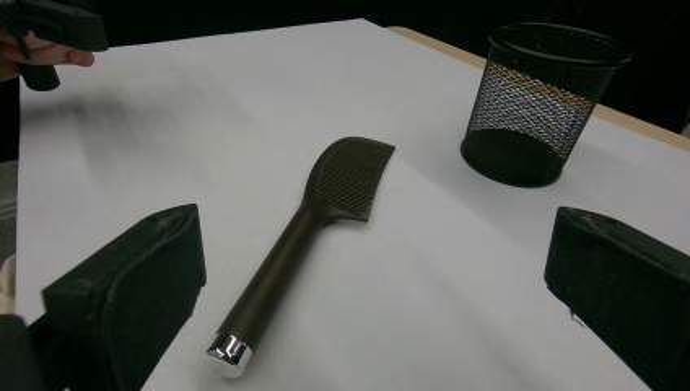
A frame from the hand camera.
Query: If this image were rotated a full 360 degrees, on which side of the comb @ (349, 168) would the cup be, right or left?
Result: Right
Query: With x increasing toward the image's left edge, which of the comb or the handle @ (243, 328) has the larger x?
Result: The handle
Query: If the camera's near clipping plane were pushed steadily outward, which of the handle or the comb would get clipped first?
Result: The handle
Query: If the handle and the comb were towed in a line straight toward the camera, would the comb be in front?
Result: No
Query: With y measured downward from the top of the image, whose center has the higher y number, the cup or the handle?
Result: The handle
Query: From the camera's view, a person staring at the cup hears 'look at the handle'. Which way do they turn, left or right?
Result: Left
